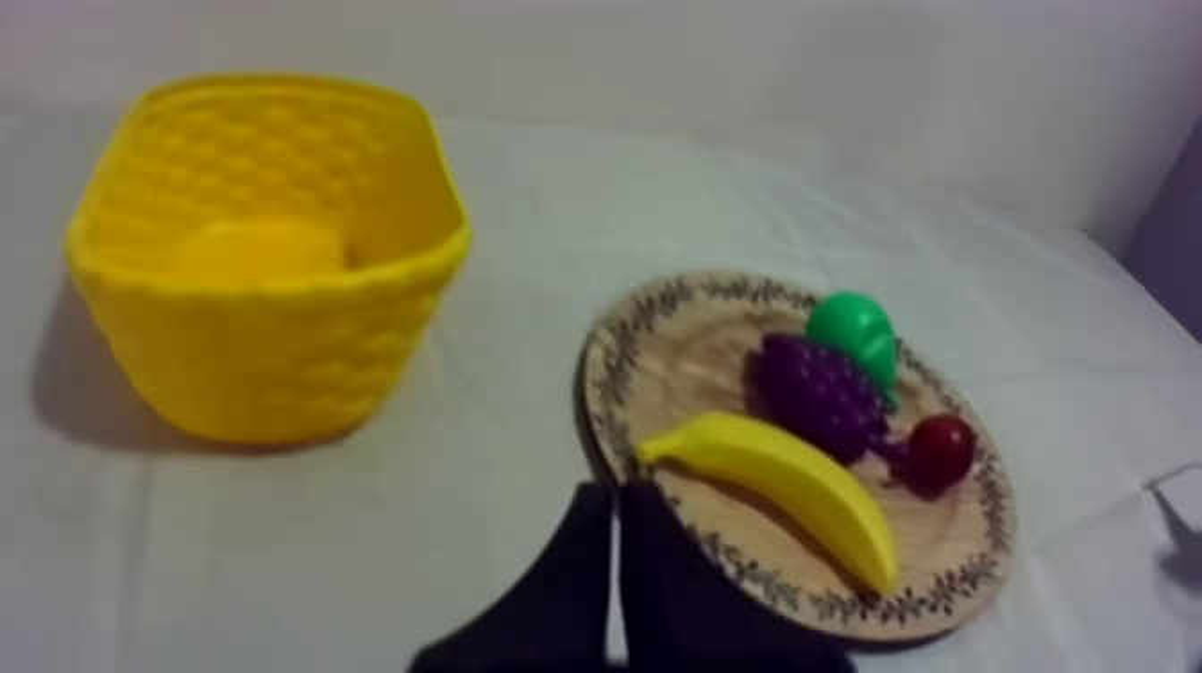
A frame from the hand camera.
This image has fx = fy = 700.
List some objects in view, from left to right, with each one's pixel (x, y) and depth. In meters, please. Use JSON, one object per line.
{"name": "yellow plastic basket", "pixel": [262, 258], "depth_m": 0.421}
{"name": "round wooden plate", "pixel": [675, 349], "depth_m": 0.468}
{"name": "purple toy grapes", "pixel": [812, 391], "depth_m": 0.405}
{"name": "yellow toy banana", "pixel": [825, 498], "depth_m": 0.358}
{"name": "green toy fruit", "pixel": [855, 324], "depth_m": 0.458}
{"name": "red toy cherry", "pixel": [939, 453], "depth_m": 0.412}

